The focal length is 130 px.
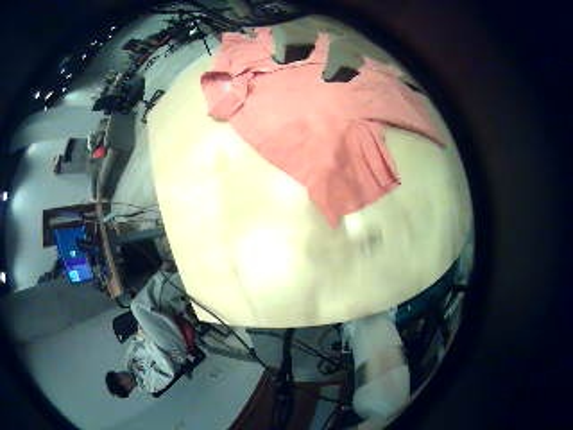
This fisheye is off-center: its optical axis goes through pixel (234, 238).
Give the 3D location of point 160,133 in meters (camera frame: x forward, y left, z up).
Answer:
(0.313, 0.230, 0.326)

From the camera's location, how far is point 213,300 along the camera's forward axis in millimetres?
310

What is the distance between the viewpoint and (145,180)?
1682 millimetres

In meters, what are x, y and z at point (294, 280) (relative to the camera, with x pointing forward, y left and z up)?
(0.207, -0.101, -0.070)

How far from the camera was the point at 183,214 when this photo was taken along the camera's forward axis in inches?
12.09

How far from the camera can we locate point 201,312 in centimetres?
34.5

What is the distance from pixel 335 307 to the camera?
17.7 cm

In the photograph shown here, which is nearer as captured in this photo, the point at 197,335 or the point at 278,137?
the point at 278,137

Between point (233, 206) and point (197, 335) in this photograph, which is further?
point (197, 335)

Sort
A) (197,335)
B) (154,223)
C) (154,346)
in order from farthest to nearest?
1. (154,223)
2. (197,335)
3. (154,346)

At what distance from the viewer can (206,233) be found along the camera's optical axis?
0.923ft

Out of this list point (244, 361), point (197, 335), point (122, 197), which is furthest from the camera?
point (122, 197)

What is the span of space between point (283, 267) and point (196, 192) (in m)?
0.231

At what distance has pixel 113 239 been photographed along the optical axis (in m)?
0.771

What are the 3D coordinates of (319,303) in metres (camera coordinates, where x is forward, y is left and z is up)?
(0.191, -0.145, -0.112)

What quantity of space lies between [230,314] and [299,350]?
0.946ft

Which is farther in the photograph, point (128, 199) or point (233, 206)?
point (128, 199)

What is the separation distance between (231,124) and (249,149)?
7.1cm

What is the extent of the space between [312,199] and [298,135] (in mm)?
112

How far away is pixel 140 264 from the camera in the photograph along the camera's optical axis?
5.532 feet

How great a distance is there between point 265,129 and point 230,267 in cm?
26.3

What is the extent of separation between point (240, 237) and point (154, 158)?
1.216ft

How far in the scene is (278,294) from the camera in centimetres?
22.6
